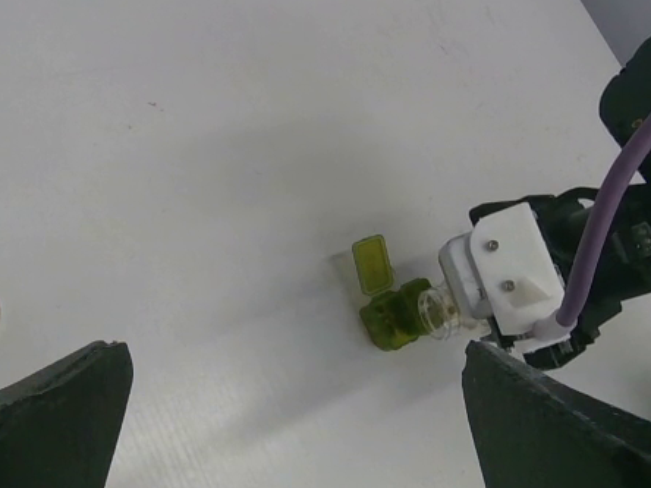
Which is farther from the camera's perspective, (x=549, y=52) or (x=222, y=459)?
(x=549, y=52)

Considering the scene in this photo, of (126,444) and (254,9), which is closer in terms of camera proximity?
(126,444)

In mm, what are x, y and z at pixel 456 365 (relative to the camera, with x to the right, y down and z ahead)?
(103, 97, 456)

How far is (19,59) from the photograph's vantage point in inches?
15.17

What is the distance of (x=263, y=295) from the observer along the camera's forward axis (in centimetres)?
40.0

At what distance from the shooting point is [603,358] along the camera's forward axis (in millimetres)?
536

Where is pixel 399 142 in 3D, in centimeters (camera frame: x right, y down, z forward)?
(6.5, -8.9, 52.2)

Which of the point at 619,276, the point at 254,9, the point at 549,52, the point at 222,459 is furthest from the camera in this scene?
the point at 549,52

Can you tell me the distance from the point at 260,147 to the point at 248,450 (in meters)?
0.226

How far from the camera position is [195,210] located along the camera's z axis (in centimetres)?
40.2

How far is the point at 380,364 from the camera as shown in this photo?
42.3 centimetres

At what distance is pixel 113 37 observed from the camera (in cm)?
42.6

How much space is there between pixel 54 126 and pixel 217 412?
21.8 cm

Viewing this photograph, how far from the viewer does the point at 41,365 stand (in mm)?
317

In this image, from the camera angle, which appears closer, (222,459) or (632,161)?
(632,161)

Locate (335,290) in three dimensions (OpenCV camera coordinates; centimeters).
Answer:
(0.7, 3.5, 43.0)

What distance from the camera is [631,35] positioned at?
0.773m

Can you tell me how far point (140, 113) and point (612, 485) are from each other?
397 millimetres

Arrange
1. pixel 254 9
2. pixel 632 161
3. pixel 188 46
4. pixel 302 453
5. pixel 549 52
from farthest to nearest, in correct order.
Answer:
pixel 549 52, pixel 254 9, pixel 188 46, pixel 302 453, pixel 632 161

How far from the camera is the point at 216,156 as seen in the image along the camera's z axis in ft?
1.403

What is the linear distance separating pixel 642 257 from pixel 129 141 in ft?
1.059

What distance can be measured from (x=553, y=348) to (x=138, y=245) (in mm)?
259
